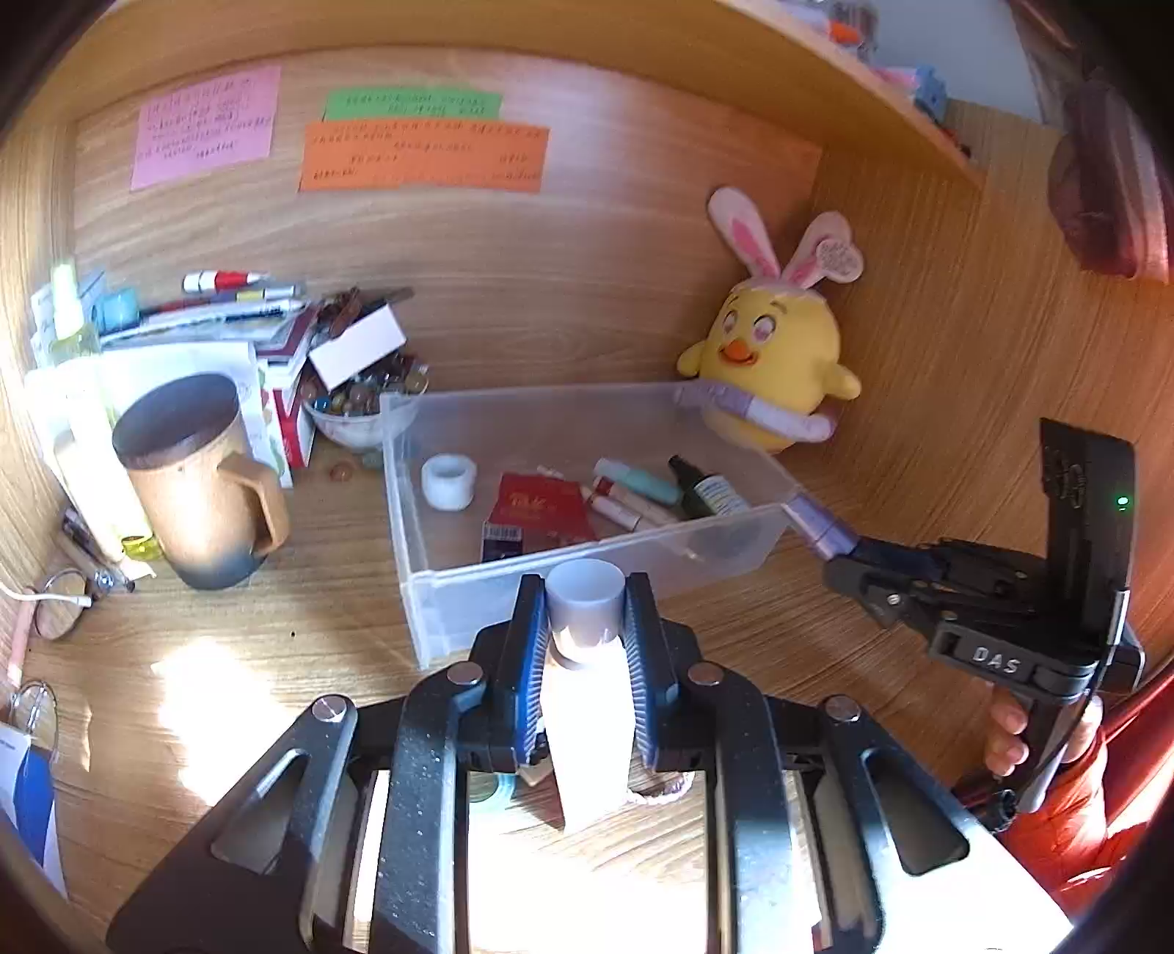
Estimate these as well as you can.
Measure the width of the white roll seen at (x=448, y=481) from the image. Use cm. 3.9
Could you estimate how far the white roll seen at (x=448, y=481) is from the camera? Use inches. 11.7
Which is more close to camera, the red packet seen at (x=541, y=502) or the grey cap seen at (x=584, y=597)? grey cap
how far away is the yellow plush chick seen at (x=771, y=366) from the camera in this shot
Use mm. 380
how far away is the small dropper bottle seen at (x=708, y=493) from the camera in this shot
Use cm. 32.1
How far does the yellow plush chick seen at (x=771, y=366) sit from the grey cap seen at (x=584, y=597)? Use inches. 13.6
